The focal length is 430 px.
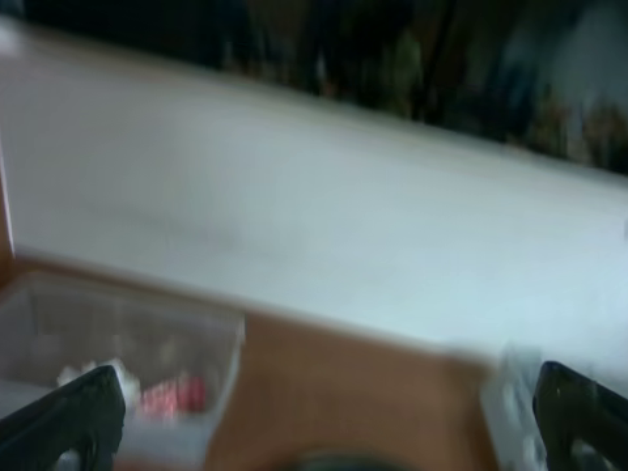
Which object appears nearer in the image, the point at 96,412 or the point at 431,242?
the point at 96,412

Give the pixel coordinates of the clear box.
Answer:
(68,353)

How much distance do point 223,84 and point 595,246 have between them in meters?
0.665

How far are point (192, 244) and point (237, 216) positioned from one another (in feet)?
0.347

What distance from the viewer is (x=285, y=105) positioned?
0.656m

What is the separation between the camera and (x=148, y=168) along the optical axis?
0.729 m

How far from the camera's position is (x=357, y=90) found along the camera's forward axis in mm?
650

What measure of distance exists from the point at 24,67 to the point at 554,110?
82.2cm

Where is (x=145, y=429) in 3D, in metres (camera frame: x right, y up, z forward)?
(-0.184, -0.213, 0.470)

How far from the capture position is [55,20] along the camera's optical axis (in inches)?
26.47

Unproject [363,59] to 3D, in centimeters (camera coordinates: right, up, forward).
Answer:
(7.4, 26.2, 63.0)

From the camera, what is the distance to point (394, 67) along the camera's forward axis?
629mm

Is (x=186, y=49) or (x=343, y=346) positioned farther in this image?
(x=343, y=346)

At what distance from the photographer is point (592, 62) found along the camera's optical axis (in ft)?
1.926

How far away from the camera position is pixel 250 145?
68.9 cm

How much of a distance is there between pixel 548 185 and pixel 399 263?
10.74 inches

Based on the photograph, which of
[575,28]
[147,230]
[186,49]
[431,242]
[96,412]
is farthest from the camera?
[147,230]

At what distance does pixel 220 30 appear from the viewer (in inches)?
25.34
